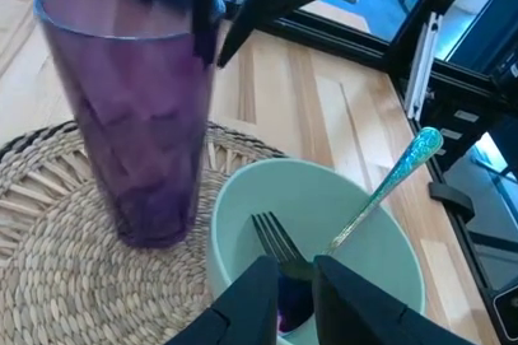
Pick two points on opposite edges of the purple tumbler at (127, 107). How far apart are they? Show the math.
Actual size ≈ 7.7 cm
Edges: (79, 126), (212, 77)
Size in pixels = sqrt((212 - 79)^2 + (126 - 77)^2) = 142 px
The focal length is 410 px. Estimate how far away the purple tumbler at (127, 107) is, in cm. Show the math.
Distance from the camera = focal length * actual size / size in pixels = 410 * 7.7 / 142 = 22.2 cm
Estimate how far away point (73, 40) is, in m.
0.180
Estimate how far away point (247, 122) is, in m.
0.452
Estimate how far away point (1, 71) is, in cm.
37.5
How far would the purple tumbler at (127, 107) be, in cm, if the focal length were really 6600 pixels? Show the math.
Distance from the camera = focal length * actual size / size in pixels = 6600 * 7.7 / 142 = 357.9 cm
